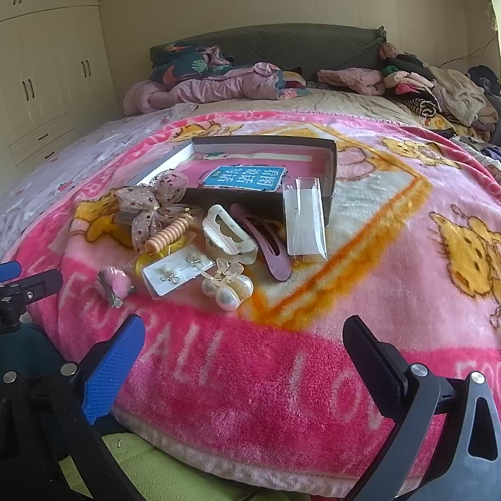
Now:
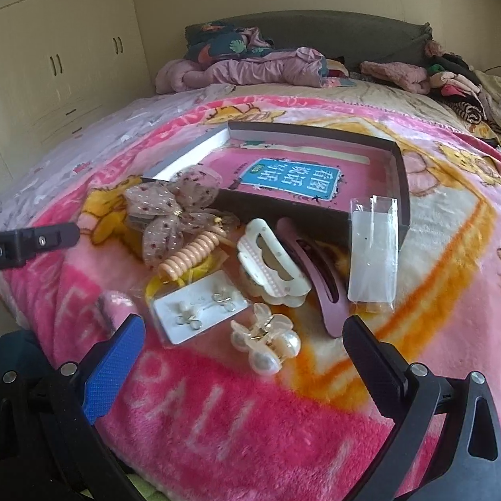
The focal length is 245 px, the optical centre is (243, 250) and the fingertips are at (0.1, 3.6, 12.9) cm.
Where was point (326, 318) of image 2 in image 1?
[271, 267]
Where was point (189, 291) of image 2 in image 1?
[168, 259]
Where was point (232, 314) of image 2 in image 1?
[202, 271]
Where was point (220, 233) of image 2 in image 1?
[189, 218]
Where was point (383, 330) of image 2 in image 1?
[318, 274]
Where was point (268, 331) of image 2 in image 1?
[227, 274]
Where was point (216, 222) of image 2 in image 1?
[186, 211]
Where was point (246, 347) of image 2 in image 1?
[213, 291]
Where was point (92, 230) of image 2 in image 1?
[86, 231]
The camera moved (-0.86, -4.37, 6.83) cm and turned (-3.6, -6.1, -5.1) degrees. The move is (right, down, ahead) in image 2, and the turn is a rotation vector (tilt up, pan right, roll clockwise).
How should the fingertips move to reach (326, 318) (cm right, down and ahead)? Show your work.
Same point in image 1: (271, 267)
Lens distortion: too large to triangulate
Depth ≈ 15.9 cm
Right of the camera ≈ 5.8 cm
Down from the camera ≈ 4.8 cm
Offset = (right, down, depth) − fingertips = (5.8, 4.8, 15.9) − (0.1, 3.6, 12.9) = (5.7, 1.2, 3.0) cm
Would closing now pinch that exact spot? no
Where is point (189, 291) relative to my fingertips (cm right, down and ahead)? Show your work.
Same point in image 1: (168, 259)
Lens distortion: small
With the camera's turn undone = (168, 259) rotated by (3.6, 6.1, 5.1) degrees = (196, 238)
Disparity in y = 238 − 291 = -53 px
Pixels from centre = 238 − 250 = -12 px
Depth = (focal length × move down − pixels from centre × move ahead) / disparity = (245 × (-4.37) − (-12) × 6.83) / (-53) = (-1070.65 − (-81.96)) / (-53) = -988.69 / (-53) = 18.7 cm
Right of the camera = (x − centre x) × depth / focal length = (189 − 243) × 18.7 / 245 = -4.1 cm
Down from the camera = (y − centre y) × depth / focal length = (291 − 250) × 18.7 / 245 = 3.1 cm
Offset = (right, down, depth) − fingertips = (-4.1, 3.1, 18.7) − (0.1, 3.6, 12.9) = (-4.2, -0.5, 5.8) cm
Would closing now pinch that exact spot? no
